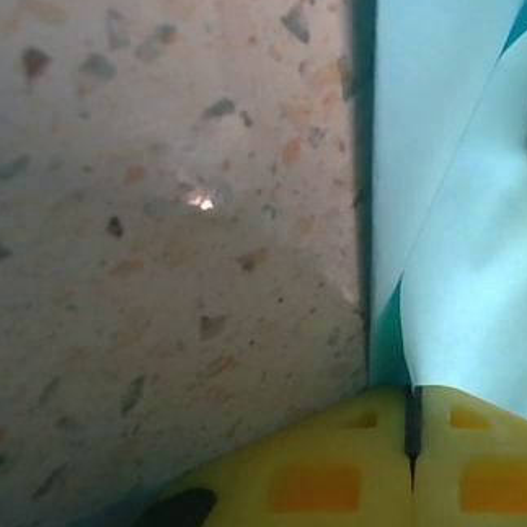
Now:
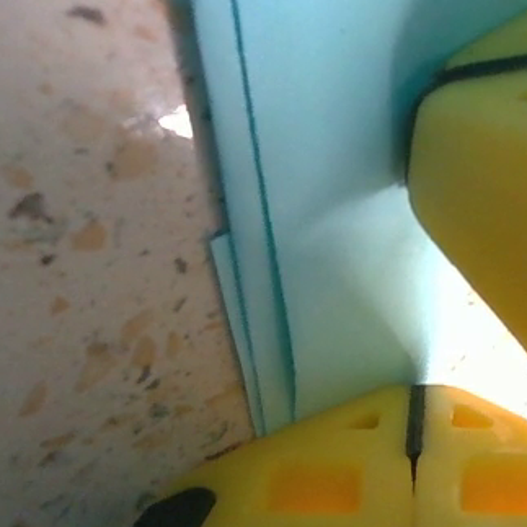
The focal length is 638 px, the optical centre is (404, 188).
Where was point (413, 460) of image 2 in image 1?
on the gripper
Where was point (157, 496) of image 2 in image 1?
on the gripper
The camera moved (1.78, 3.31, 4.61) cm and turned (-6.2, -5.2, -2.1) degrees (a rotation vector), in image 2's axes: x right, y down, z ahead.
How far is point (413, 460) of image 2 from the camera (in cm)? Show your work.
Same point in image 1: it moves with the camera, so can't triangulate
Depth ≈ 7.0 cm
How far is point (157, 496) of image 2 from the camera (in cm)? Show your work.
Same point in image 1: it moves with the camera, so can't triangulate
Depth ≈ 6.7 cm
